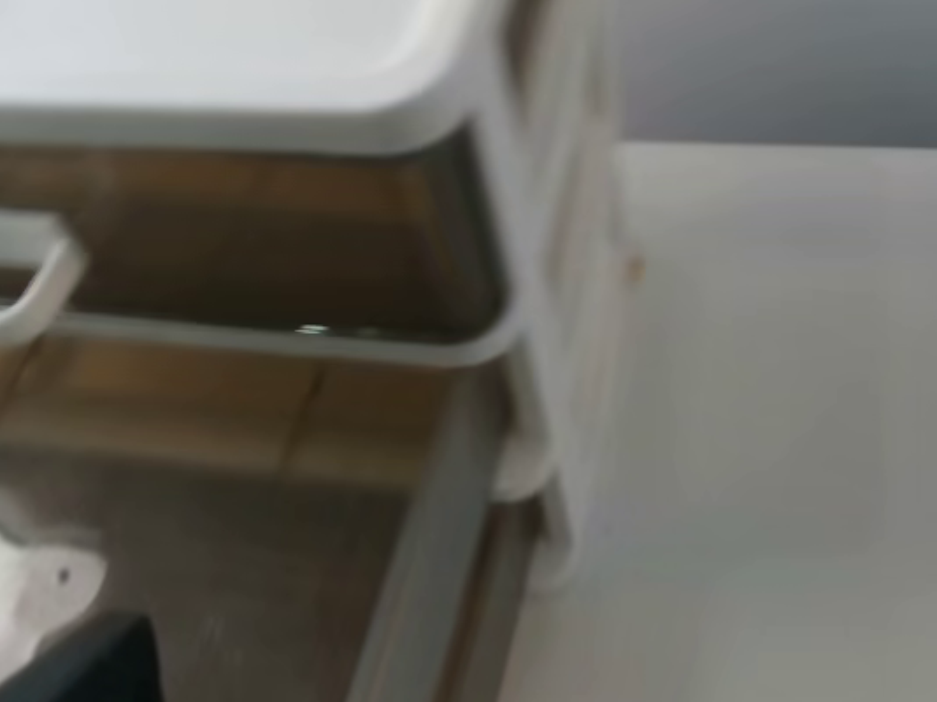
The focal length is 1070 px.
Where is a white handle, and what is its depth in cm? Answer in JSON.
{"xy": [9, 237], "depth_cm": 31.5}
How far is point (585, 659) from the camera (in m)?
0.456
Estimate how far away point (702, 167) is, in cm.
60.6
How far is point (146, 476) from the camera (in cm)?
53.6
